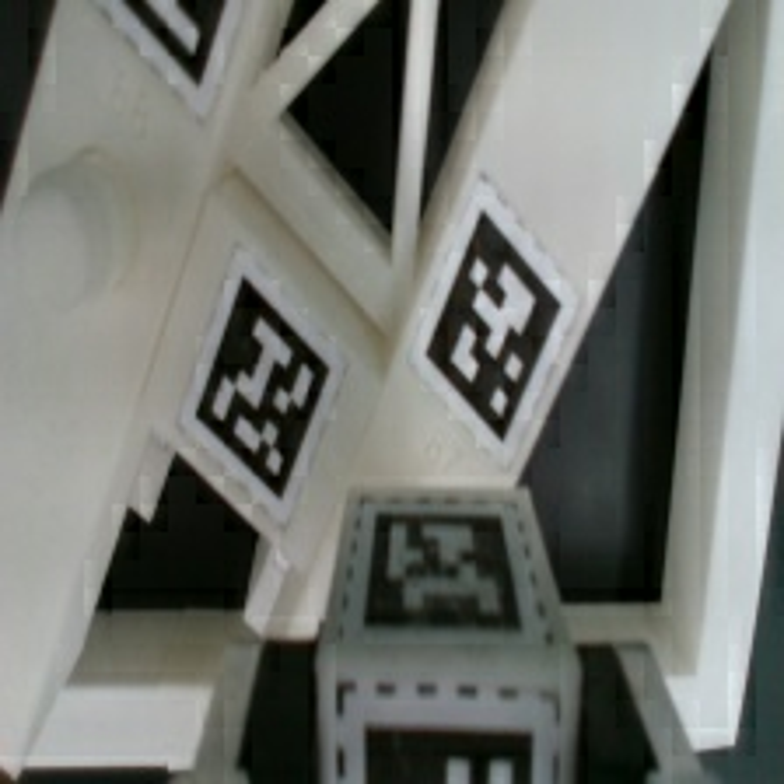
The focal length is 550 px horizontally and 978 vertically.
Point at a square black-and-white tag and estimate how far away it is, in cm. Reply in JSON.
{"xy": [264, 397], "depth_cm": 11.1}
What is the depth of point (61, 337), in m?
0.107
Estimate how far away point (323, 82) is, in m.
0.194
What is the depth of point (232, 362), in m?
0.109
